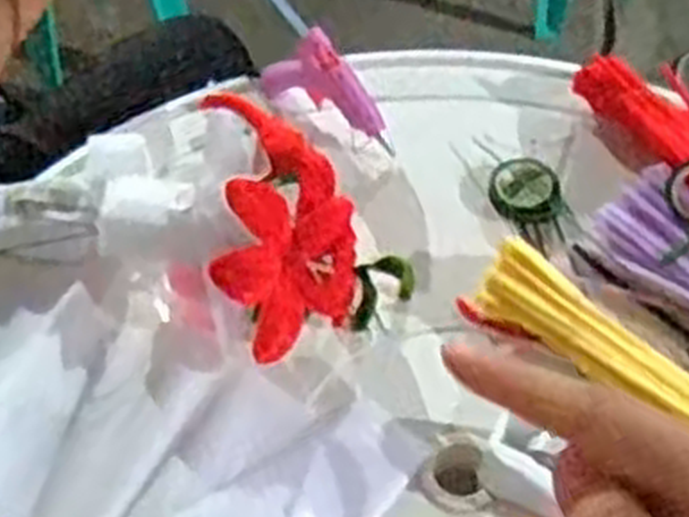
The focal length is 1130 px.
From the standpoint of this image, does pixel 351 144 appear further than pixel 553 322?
Yes

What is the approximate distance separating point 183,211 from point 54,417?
0.17m

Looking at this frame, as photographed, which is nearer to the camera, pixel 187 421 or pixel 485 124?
pixel 187 421

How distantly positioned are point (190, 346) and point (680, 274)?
0.37 m

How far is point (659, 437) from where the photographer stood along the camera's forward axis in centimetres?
25.8

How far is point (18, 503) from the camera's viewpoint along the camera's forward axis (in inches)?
29.62

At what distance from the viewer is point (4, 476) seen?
757 millimetres

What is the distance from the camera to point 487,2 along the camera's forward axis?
7.249 ft

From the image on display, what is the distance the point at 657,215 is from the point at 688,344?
4.32 inches

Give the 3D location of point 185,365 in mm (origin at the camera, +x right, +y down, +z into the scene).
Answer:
(-111, 75, 792)

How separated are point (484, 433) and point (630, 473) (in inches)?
20.64

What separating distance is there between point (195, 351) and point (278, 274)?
0.09 m

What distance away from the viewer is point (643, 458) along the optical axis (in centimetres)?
26.0

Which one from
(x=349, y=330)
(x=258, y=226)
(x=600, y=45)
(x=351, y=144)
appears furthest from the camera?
(x=600, y=45)

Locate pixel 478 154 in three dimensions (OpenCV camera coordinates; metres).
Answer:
(0.115, -0.088, 0.957)

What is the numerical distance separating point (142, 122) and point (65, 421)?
0.29 metres

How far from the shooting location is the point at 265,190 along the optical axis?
751 mm

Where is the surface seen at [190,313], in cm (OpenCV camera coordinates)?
(-11.1, 4.0, 82.0)

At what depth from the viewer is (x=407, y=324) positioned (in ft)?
2.82

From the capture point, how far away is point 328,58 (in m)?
0.92

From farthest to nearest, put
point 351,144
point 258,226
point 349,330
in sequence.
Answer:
point 351,144, point 349,330, point 258,226

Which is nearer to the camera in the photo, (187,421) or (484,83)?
(187,421)

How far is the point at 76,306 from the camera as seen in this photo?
848mm
